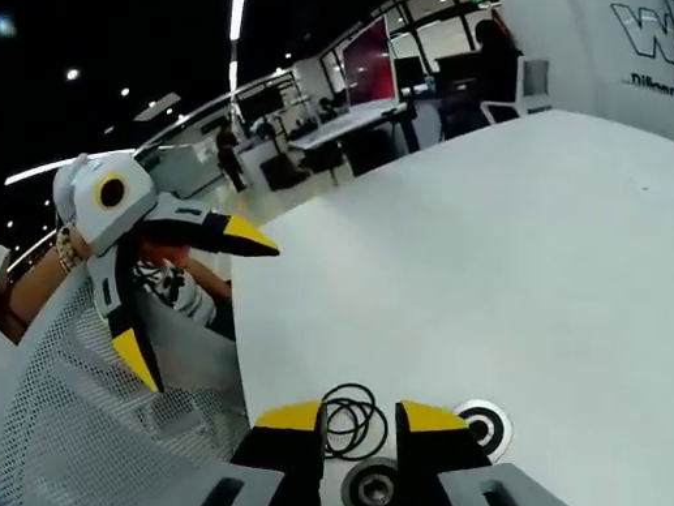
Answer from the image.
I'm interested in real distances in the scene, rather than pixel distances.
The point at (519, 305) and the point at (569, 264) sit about 7.4cm from each other.
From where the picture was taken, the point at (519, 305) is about 18.3cm away.
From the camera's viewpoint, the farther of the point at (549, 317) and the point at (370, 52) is the point at (370, 52).
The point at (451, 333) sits 19.4cm from the camera.
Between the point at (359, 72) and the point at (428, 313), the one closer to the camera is the point at (428, 313).
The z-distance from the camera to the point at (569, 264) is 18.7cm.
